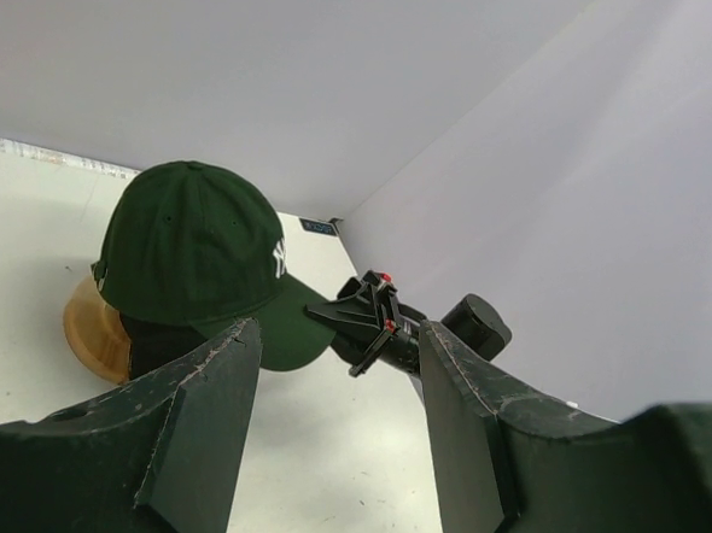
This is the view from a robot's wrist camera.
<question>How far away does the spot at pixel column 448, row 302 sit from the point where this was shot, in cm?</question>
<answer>95.9cm</answer>
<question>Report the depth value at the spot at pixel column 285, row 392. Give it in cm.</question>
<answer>68.3cm</answer>
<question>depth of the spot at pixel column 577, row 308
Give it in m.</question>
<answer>0.811m</answer>
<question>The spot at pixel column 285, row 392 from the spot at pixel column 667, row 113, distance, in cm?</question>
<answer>73.0cm</answer>
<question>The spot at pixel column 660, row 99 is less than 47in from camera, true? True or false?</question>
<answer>true</answer>
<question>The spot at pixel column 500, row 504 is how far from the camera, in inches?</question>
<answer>2.6in</answer>
